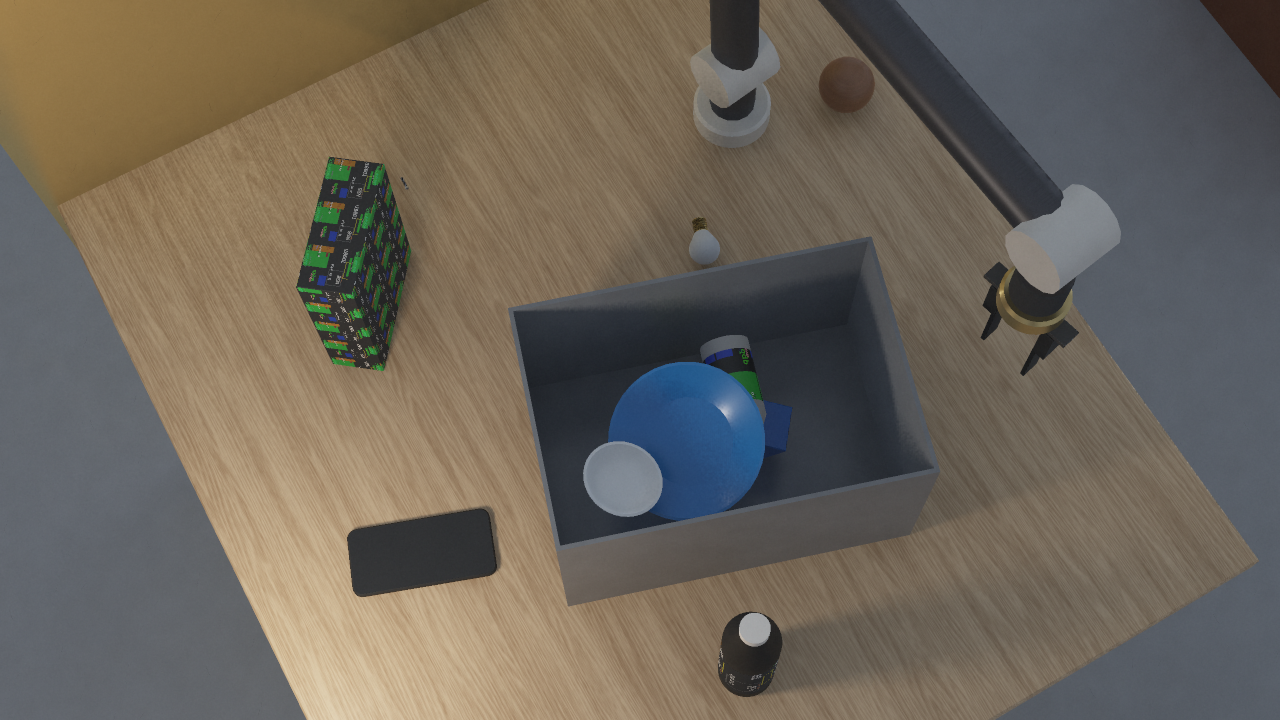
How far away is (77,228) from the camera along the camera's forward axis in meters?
2.010

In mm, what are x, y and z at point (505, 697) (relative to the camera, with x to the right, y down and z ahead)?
(-142, 356, 1797)

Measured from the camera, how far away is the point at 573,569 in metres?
1.701

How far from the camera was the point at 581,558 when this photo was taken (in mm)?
1670

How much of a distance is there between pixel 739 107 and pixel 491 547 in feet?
1.923

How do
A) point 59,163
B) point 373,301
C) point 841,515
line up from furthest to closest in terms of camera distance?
1. point 59,163
2. point 373,301
3. point 841,515

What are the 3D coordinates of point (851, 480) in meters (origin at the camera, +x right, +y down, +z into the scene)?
(0.233, 0.133, 1.879)

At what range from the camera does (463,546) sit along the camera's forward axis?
1.851 meters

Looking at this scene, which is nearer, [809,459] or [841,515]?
[841,515]

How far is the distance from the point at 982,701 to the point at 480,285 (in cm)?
72.8

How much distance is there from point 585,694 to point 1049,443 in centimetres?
58.4

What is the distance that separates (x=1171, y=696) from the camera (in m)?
2.649

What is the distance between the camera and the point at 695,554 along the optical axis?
1.746 m

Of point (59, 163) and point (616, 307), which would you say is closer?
point (616, 307)

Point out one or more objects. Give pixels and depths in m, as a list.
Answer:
- bulb [703, 243]: 1.953 m
- bottle [749, 653]: 1.653 m

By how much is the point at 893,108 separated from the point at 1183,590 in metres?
0.658

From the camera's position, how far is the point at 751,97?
1.984 meters

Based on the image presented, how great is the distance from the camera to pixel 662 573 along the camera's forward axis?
178.8cm
